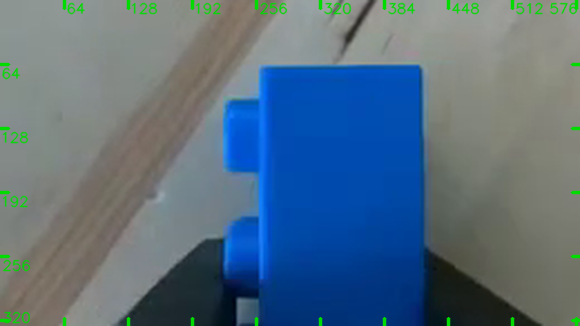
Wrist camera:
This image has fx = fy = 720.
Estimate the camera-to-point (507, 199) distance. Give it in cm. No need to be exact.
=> 12 cm.
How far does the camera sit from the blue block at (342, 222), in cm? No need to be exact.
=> 8 cm.
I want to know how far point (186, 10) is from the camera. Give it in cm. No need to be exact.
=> 11 cm.
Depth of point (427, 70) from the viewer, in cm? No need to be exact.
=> 12 cm.
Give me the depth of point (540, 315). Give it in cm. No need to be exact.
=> 12 cm.
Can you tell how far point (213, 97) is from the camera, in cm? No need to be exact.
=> 11 cm.
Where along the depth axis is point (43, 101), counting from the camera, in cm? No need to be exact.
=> 11 cm.
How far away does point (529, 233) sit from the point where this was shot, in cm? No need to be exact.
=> 12 cm.
